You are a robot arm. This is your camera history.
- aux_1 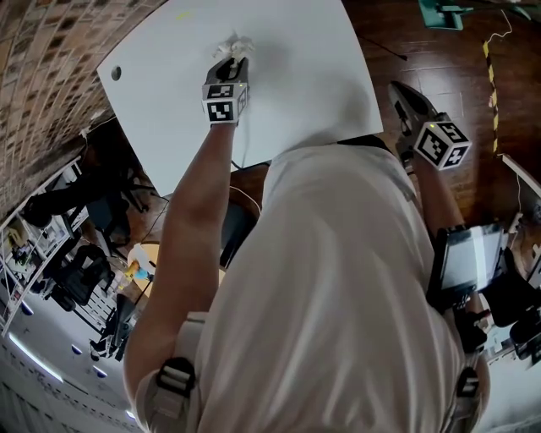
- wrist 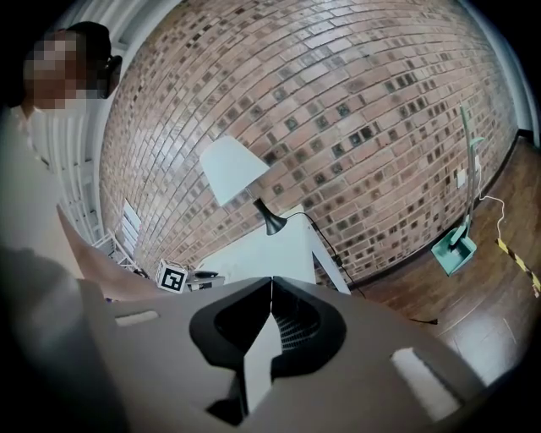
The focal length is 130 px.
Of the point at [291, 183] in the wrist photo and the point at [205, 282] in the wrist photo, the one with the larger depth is the point at [291, 183] in the wrist photo.
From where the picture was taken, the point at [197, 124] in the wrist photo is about 46 centimetres away.
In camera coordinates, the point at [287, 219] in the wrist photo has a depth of 49 centimetres.
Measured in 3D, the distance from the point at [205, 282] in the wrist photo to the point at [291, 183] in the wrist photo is 47 centimetres.
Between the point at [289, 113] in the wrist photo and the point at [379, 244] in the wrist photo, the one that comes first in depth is the point at [289, 113] in the wrist photo.
